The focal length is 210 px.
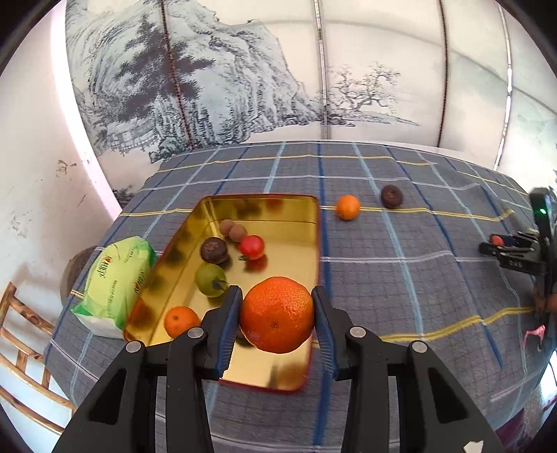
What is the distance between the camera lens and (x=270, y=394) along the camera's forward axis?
0.153 meters

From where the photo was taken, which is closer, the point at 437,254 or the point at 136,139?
the point at 437,254

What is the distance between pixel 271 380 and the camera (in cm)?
16.4

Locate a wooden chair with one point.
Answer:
(30,315)

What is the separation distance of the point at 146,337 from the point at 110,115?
33.26 inches

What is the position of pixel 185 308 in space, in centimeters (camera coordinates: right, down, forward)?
(-9.4, 7.3, 19.7)

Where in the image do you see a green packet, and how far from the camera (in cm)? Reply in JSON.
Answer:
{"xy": [117, 279], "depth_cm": 19.6}

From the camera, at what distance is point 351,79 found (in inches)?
21.51

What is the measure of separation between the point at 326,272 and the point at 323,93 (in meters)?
0.637

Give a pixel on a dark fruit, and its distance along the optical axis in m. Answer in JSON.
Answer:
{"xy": [213, 250], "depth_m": 0.261}

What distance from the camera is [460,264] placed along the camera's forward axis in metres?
0.222

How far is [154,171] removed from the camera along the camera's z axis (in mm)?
749

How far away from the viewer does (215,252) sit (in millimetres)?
260

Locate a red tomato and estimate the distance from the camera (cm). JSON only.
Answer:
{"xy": [252, 246], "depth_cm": 25.6}

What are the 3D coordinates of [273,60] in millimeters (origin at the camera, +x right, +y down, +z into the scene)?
(-13, -561, 510)

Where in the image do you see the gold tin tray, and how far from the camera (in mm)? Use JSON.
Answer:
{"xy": [279, 216], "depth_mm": 313}

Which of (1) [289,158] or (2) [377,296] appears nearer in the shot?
(2) [377,296]

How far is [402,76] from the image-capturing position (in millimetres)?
495

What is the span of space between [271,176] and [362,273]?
0.283m

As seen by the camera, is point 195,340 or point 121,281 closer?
point 195,340

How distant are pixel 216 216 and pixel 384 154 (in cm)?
44.9

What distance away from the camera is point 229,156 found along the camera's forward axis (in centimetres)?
54.8

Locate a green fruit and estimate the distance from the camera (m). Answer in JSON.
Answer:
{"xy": [210, 285], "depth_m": 0.214}
